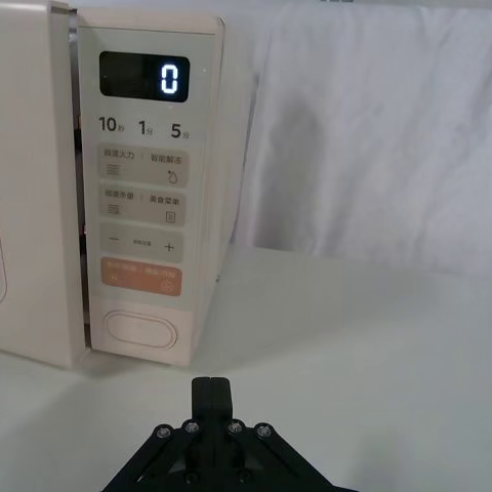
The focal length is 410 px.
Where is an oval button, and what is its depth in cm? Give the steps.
Position in the image: (127, 327)
Edges: (105, 323), (177, 336)
Apparent size = √((177 − 105)² + (336 − 323)²) = 73 px
True size ≈ 5.6 cm
Depth = focal length × true size / apparent size = 410 × 5.6 / 73 = 31.5 cm
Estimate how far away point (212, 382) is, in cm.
15.8
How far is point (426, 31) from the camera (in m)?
0.479
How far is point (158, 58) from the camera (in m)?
0.221
